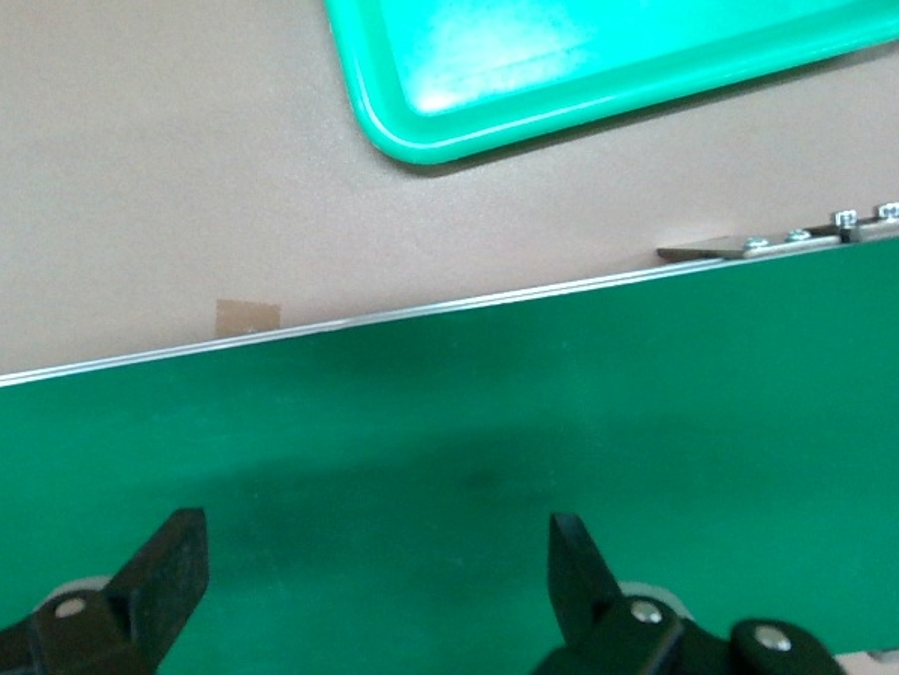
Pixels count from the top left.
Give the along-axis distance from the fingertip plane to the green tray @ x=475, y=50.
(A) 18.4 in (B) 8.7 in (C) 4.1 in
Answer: C
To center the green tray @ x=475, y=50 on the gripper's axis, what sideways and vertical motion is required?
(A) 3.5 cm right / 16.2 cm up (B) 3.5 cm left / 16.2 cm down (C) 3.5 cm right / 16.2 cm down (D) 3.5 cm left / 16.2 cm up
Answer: A
